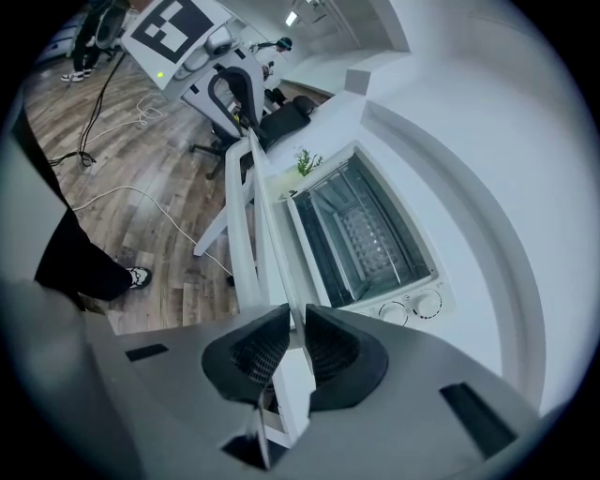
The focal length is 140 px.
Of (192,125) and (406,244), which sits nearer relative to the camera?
(406,244)

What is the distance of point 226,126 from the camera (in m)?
0.148

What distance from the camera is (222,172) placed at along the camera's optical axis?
133.0 centimetres

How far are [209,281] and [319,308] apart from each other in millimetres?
950

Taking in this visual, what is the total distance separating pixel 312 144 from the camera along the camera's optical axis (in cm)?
108.5

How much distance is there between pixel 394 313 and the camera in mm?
197

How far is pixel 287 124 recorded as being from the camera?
1135 millimetres

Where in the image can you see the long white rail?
(273, 225)

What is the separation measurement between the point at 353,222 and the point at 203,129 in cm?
210.3

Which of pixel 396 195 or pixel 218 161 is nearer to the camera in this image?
pixel 396 195

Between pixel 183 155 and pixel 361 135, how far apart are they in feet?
5.195

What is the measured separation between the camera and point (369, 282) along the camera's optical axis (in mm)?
421

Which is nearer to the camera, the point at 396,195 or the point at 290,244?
the point at 396,195

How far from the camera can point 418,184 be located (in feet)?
1.993

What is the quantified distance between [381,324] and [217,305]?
0.977 meters

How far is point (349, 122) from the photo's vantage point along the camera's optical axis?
3.132ft

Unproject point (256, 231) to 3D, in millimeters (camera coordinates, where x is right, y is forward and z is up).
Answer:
(-91, 299, 13)

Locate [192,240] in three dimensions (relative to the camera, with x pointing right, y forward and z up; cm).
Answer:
(-71.7, 82.9, -2.2)
